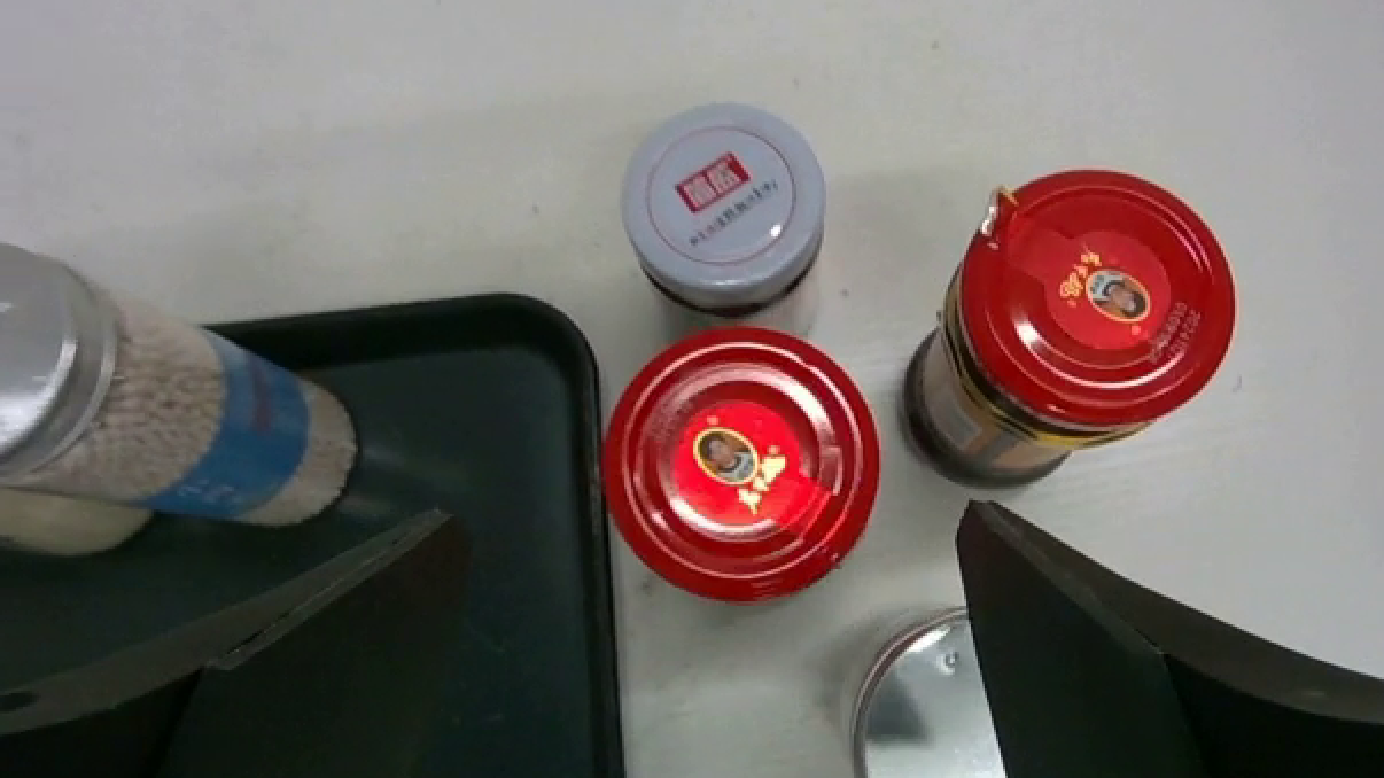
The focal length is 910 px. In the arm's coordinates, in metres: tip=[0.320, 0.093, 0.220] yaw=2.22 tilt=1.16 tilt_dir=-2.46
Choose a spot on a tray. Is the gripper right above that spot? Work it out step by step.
Tray: pixel (471, 393)
Spot straight below the gripper: (739, 569)
Offset right in the picture ≈ -0.116 m
Offset up in the picture ≈ 0.085 m
Picture right, in the arm's axes = (cos(yaw), sin(yaw)) = (cos(2.22), sin(2.22)) = (-0.605, 0.797)
Picture up, in the arm's axes = (-sin(yaw), cos(yaw)) = (-0.797, -0.605)
Move = offset right × picture right + offset up × picture up = -0.116 × (-0.605, 0.797) + 0.085 × (-0.797, -0.605) = (0.002, -0.144) m
Target = tip + move = (0.320, 0.093) + (0.002, -0.144) = (0.322, -0.051) m
Length of the move = √(0.002² + (-0.144)²) = 0.144 m
Lined up (within 0.02 m)? 0.144 ≥ 0.02, so no
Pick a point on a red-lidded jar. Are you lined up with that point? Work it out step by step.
Red-lidded jar: pixel (742, 437)
Spot straight below the gripper: (739, 569)
Offset right in the picture ≈ 0.002 m
Offset up in the picture ≈ 0.031 m
Picture right, in the arm's axes = (cos(yaw), sin(yaw)) = (cos(2.22), sin(2.22)) = (-0.605, 0.797)
Picture up, in the arm's axes = (-sin(yaw), cos(yaw)) = (-0.797, -0.605)
Move = offset right × picture right + offset up × picture up = 0.002 × (-0.605, 0.797) + 0.031 × (-0.797, -0.605) = (-0.026, -0.017) m
Target = tip + move = (0.320, 0.093) + (-0.026, -0.017) = (0.294, 0.076) m
Length of the move = √((-0.026)² + (-0.017)²) = 0.031 m
Lined up (within 0.02 m)? 0.031 ≥ 0.02, so no
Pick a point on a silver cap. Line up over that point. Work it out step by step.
Silver cap: pixel (58, 324)
Spot straight below the gripper: (739, 569)
Offset right in the picture ≈ -0.160 m
Offset up in the picture ≈ 0.057 m
Picture right, in the arm's axes = (cos(yaw), sin(yaw)) = (cos(2.22), sin(2.22)) = (-0.605, 0.797)
Picture up, in the arm's axes = (-sin(yaw), cos(yaw)) = (-0.797, -0.605)
Move = offset right × picture right + offset up × picture up = -0.160 × (-0.605, 0.797) + 0.057 × (-0.797, -0.605) = (0.051, -0.162) m
Target = tip + move = (0.320, 0.093) + (0.051, -0.162) = (0.371, -0.069) m
Length of the move = √(0.051² + (-0.162)²) = 0.170 m
Lined up already (within 0.02 m)? 0.170 ≥ 0.02, so no
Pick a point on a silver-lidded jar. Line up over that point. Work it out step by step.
Silver-lidded jar: pixel (134, 409)
Spot straight below the gripper: (739, 569)
Offset right in the picture ≈ -0.157 m
Offset up in the picture ≈ 0.044 m
Picture right, in the arm's axes = (cos(yaw), sin(yaw)) = (cos(2.22), sin(2.22)) = (-0.605, 0.797)
Picture up, in the arm's axes = (-sin(yaw), cos(yaw)) = (-0.797, -0.605)
Move = offset right × picture right + offset up × picture up = -0.157 × (-0.605, 0.797) + 0.044 × (-0.797, -0.605) = (0.060, -0.152) m
Target = tip + move = (0.320, 0.093) + (0.060, -0.152) = (0.380, -0.059) m
Length of the move = √(0.060² + (-0.152)²) = 0.163 m
Lined up already (within 0.02 m)? 0.163 ≥ 0.02, so no
